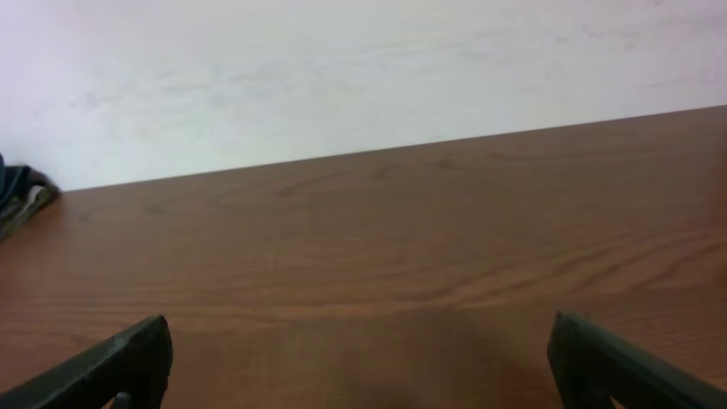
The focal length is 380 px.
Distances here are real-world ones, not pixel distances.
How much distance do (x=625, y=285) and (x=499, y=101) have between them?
1.096ft

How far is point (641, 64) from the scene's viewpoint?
0.535 meters

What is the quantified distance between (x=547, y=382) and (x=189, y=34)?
1.895ft

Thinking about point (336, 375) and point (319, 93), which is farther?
point (319, 93)

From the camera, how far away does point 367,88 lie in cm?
56.0

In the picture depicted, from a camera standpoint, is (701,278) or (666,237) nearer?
(701,278)

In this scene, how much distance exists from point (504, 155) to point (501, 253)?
0.709 feet

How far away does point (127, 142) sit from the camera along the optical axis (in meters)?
0.611

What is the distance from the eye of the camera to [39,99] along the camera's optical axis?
0.579 metres

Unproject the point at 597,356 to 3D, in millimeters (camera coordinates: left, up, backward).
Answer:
(-47, -31, -77)

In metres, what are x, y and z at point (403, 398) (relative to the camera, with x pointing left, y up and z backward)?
(-0.027, -0.131, -0.257)

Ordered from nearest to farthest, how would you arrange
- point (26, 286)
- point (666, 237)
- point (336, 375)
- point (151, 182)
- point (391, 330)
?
point (336, 375) < point (391, 330) < point (666, 237) < point (26, 286) < point (151, 182)

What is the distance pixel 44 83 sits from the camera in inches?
22.29

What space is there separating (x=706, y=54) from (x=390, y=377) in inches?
24.05

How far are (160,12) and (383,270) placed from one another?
0.464 meters

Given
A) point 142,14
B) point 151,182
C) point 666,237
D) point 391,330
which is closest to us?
point 391,330

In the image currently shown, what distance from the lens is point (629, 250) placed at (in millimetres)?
347

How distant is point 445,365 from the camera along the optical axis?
0.274m

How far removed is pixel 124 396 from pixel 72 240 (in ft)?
1.789

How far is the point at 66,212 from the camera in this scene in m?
0.582

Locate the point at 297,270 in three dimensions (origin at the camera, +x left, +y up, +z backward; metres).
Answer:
(0.067, -0.067, -0.389)

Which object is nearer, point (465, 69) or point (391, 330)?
point (391, 330)

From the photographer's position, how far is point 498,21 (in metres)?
0.513
